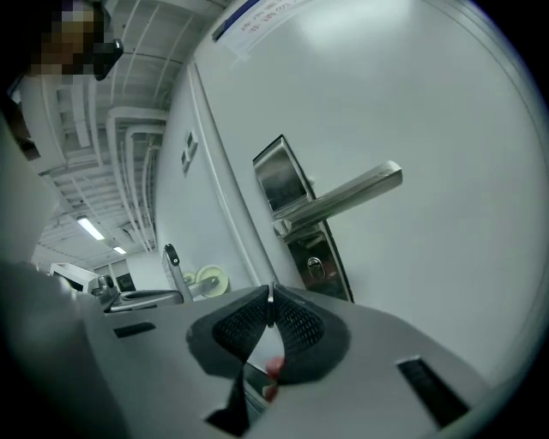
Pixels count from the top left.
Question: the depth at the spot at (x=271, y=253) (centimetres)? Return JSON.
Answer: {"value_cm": 24.3}

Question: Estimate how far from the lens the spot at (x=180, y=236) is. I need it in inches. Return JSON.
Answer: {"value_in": 32.2}

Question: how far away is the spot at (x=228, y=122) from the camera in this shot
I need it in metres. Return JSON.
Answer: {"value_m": 0.240}

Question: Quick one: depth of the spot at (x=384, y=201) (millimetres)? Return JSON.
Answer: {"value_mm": 123}

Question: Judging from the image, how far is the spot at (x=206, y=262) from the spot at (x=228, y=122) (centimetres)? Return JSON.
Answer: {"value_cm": 58.7}

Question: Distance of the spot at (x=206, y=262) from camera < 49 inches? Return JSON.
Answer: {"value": true}

